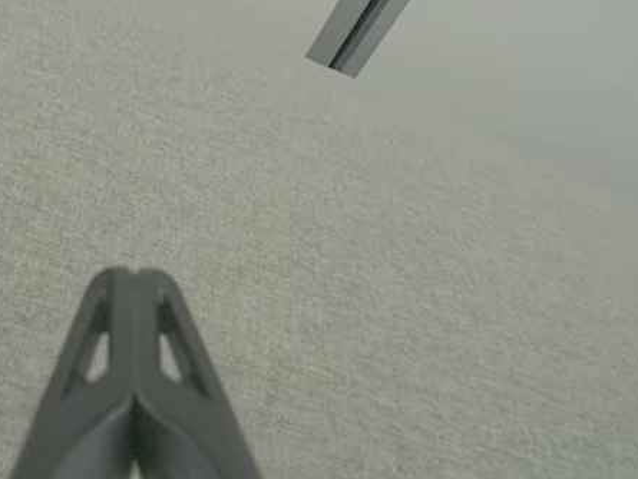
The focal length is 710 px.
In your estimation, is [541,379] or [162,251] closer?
[162,251]

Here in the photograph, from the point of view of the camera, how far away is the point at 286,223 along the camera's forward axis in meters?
0.29

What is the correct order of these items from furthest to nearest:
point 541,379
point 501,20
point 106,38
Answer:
point 501,20, point 106,38, point 541,379

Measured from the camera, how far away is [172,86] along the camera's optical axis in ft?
1.10

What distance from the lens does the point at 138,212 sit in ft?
0.83

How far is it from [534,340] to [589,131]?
0.61 m

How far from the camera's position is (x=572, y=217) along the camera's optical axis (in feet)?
1.48

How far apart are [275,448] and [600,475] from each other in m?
0.13

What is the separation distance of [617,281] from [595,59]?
0.48 m

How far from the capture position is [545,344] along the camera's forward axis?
0.32m

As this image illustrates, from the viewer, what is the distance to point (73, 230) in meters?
0.23

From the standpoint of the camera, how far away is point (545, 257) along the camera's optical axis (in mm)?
387

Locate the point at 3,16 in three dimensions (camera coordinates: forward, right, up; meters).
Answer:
(0.312, -0.148, 0.107)

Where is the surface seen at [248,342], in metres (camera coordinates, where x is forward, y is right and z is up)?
(0.235, -0.023, -0.034)

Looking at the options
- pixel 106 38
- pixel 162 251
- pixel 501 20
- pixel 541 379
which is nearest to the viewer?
pixel 162 251

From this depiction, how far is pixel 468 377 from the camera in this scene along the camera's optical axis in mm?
280

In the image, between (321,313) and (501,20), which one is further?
(501,20)

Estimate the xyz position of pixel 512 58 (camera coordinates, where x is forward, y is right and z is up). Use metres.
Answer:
(0.814, 0.199, 0.193)

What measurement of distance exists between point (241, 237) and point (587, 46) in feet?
2.12

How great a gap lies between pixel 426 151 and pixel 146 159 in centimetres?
19.5

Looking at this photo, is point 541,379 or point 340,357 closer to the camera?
point 340,357

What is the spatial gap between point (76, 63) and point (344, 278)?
156 millimetres

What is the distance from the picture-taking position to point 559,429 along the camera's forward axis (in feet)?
0.94
